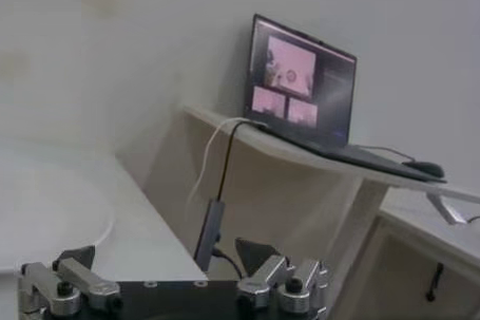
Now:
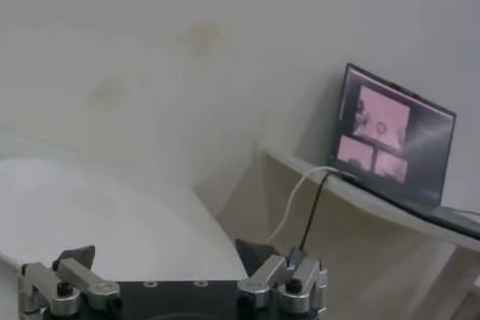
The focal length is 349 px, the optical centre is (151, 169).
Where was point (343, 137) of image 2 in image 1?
[256, 88]
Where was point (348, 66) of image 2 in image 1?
[255, 17]
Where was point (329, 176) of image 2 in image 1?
[240, 126]
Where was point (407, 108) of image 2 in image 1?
[313, 54]
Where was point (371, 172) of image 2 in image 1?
[285, 119]
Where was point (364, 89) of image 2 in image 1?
[272, 39]
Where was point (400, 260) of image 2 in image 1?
[320, 199]
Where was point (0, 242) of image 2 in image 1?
out of view
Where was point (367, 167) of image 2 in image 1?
[281, 115]
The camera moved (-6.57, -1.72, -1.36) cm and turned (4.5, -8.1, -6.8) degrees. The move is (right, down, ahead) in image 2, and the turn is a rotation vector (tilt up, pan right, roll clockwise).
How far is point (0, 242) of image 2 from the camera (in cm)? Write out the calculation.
Same point in image 1: out of view, so can't triangulate
Depth by eye ≈ 32.8 cm
